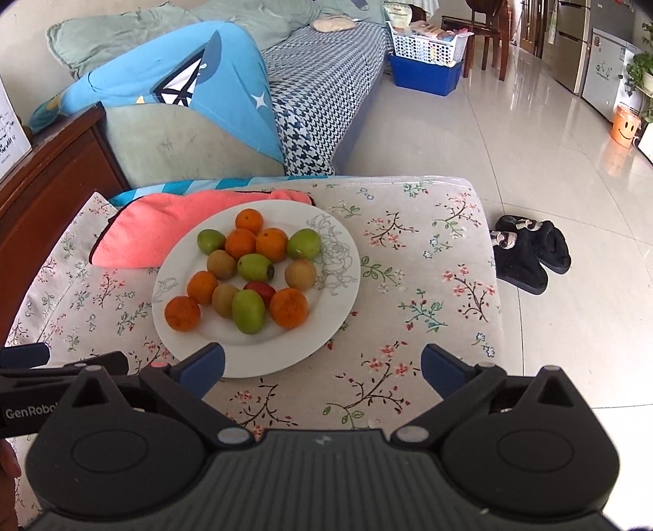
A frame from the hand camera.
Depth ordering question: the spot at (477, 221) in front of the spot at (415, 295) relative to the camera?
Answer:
no
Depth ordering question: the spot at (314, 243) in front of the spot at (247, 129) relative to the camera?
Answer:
yes
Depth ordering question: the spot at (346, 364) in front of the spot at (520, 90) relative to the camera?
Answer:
yes
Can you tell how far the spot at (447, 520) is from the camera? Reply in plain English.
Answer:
Around 0.032 m.
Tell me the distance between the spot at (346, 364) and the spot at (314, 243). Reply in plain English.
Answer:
It's about 0.111 m.
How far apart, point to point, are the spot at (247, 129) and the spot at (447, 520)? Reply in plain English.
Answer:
0.426 m or so.
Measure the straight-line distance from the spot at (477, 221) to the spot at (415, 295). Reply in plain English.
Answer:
About 0.138 m apart.
